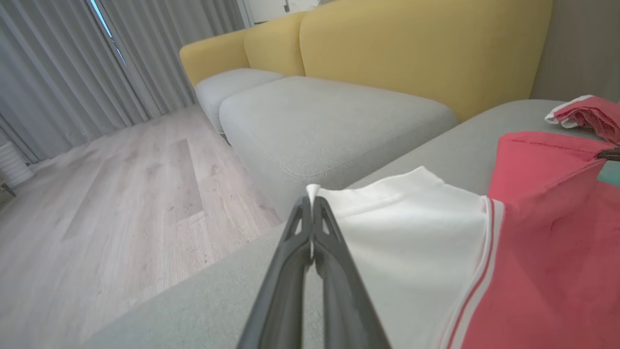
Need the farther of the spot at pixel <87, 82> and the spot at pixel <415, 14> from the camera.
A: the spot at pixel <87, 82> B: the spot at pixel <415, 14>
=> A
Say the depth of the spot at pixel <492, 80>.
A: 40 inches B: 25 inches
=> B
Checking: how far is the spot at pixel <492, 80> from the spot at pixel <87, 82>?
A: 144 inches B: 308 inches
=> A
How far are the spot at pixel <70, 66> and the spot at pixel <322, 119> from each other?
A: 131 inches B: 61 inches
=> A
